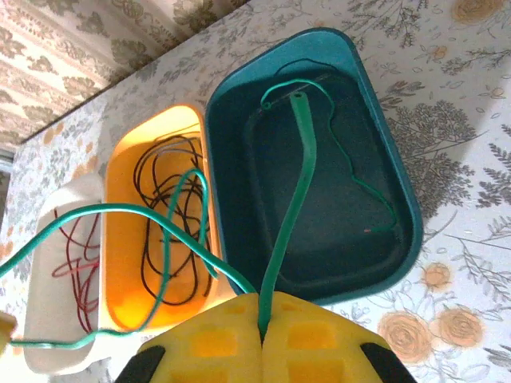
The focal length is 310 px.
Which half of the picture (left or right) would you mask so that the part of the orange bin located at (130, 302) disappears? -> left
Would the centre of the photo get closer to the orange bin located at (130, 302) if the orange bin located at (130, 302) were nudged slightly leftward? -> no
